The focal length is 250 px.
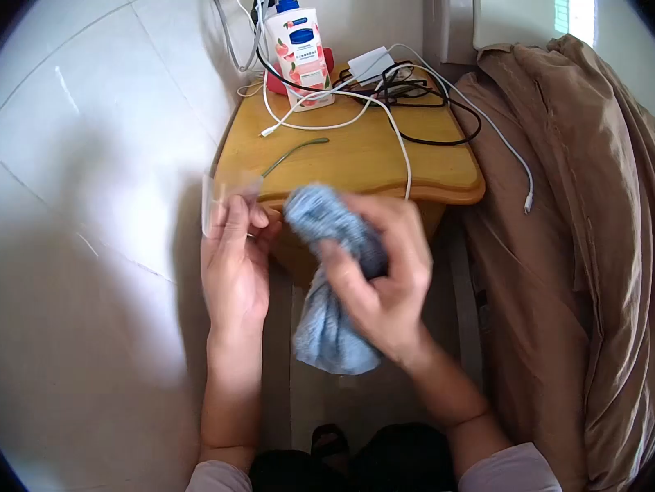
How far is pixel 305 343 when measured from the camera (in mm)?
237

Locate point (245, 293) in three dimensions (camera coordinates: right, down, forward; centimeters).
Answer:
(-7.3, 4.2, 21.4)

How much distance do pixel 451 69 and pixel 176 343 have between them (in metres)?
0.636

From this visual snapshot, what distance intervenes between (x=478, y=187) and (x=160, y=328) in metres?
0.425

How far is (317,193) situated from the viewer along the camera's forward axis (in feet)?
0.591

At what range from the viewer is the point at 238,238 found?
0.722ft

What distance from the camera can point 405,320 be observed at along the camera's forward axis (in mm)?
190

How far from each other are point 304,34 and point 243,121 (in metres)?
0.201

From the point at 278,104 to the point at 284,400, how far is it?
75.6 cm

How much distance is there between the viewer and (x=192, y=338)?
0.903ft

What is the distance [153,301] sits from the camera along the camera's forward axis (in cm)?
22.9

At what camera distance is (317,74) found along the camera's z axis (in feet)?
1.033

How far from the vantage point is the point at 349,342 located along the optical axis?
0.731 ft

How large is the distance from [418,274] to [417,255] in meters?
0.015

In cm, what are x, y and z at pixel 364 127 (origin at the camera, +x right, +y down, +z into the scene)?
(5.3, -17.2, 33.5)

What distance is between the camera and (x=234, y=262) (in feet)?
0.686

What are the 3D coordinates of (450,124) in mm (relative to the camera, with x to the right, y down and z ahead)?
(187, -187, 320)
